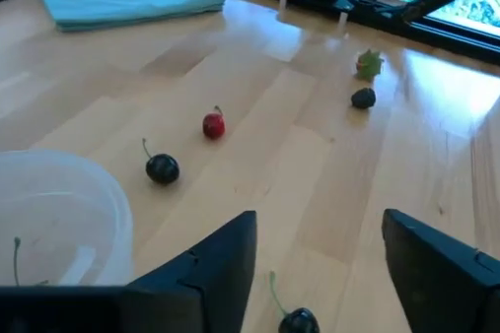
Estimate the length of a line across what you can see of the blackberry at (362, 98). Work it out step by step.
Real size ≈ 2.8 cm
Endpoints: (351, 98), (376, 98)
Size in the image = 376 − 351 = 25 px
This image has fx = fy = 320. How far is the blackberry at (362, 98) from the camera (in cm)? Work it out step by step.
Depth = focal length × real size / size in the image = 320 × 2.8 / 25 = 35.8 cm
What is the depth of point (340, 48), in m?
0.466
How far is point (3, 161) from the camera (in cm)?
16.0
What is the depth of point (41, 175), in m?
0.170
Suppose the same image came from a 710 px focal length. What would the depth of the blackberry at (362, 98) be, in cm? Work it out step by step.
Depth = focal length × real size / size in the image = 710 × 2.8 / 25 = 79.5 cm
